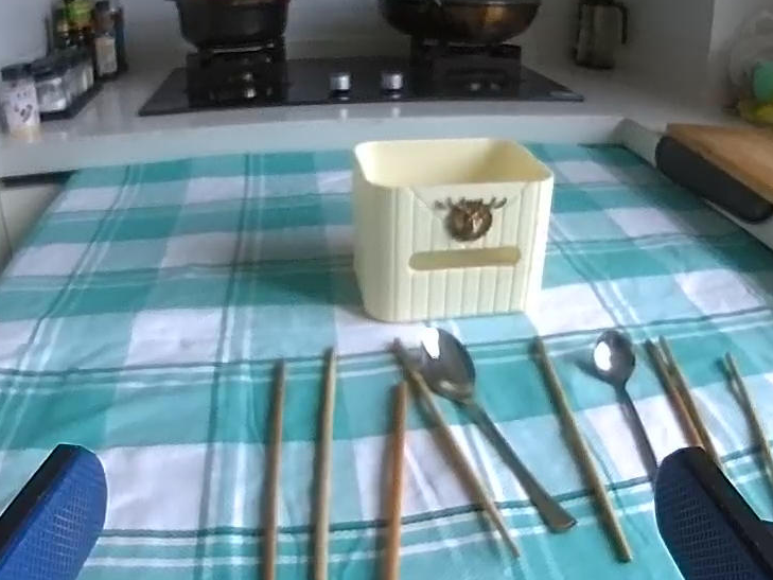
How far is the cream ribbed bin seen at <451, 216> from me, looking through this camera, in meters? 0.528 meters
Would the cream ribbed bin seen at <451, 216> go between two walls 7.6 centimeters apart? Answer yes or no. no
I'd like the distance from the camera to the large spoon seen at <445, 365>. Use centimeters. 48.8 centimeters
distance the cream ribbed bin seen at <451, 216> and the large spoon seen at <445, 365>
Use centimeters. 12.2 centimeters
